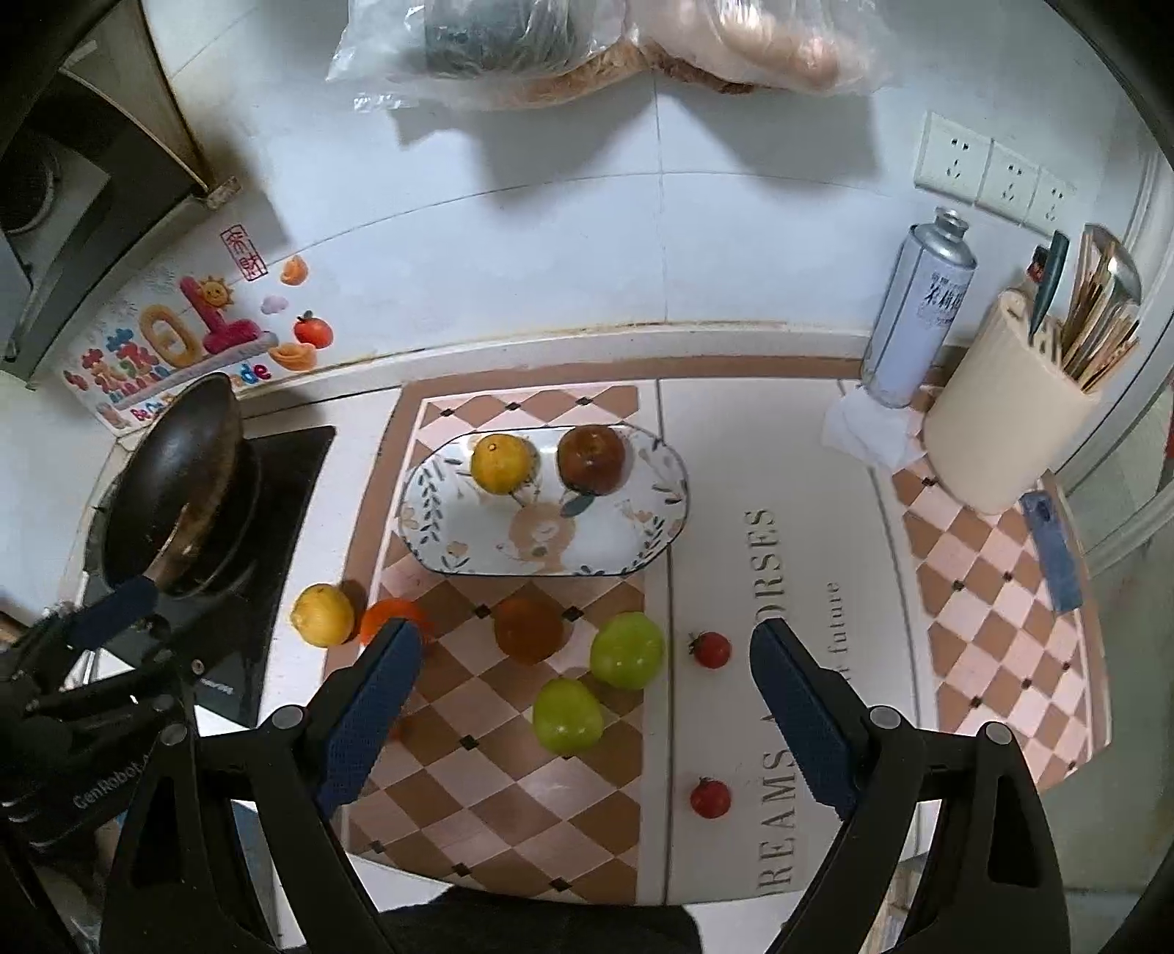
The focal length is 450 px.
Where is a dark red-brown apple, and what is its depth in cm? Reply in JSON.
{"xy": [591, 459], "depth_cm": 39.3}
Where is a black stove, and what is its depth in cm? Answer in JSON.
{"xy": [287, 500], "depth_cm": 49.6}
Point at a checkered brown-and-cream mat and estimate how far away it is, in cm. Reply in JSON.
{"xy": [507, 792], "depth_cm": 31.2}
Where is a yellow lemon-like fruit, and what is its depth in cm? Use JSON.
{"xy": [322, 615], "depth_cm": 35.8}
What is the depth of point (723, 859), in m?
0.260
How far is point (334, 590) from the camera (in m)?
0.382
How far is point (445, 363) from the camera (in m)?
0.541
